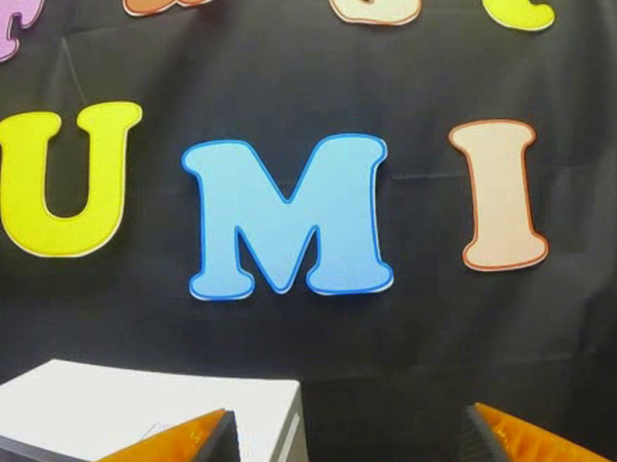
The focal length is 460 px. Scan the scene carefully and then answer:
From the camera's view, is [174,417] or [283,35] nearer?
[174,417]

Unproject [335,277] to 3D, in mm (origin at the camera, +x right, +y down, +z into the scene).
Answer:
(44, 88, 738)

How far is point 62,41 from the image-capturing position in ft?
2.37

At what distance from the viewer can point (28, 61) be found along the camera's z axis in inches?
28.28

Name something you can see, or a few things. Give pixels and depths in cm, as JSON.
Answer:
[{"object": "microwave", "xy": [110, 409], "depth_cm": 45.9}]

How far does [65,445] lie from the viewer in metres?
0.36

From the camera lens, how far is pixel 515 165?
0.73 meters

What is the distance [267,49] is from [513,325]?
0.71 m

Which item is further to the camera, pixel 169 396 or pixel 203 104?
pixel 203 104

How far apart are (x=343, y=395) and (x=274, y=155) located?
483 mm

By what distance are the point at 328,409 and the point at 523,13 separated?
95.2cm

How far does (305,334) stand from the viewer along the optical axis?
2.416ft

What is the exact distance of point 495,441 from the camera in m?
0.11

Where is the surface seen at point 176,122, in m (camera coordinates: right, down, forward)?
(-0.233, -0.212, 0.736)

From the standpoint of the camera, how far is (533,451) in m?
0.10

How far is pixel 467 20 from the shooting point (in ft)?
2.44

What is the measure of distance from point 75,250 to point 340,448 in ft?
2.04
